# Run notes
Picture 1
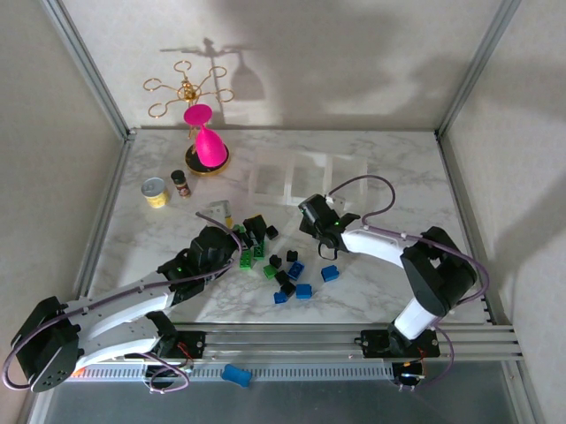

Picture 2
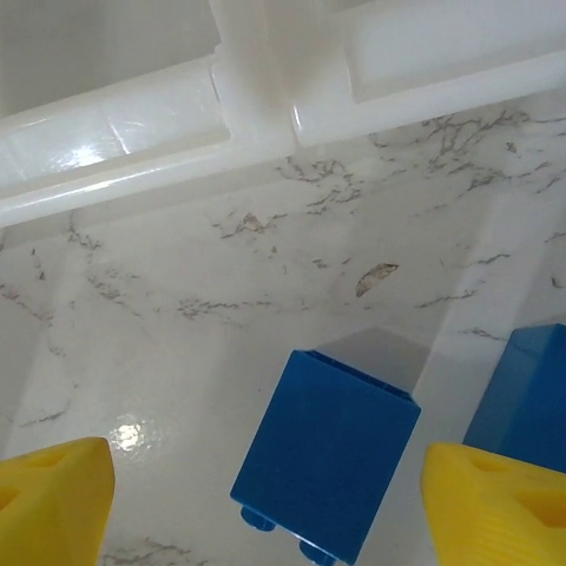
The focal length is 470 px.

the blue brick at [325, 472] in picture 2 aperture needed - 32 millimeters
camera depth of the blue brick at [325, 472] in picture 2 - 104 millimeters
